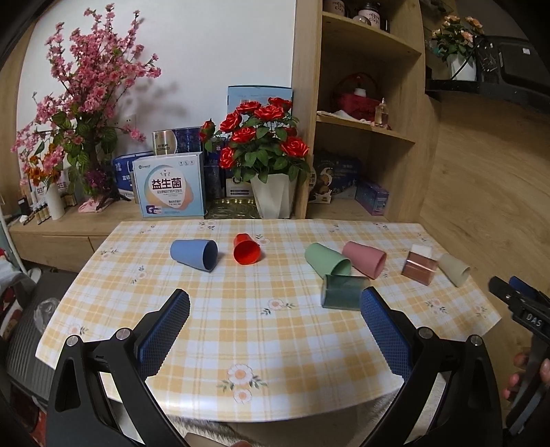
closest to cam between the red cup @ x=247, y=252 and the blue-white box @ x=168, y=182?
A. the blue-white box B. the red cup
B
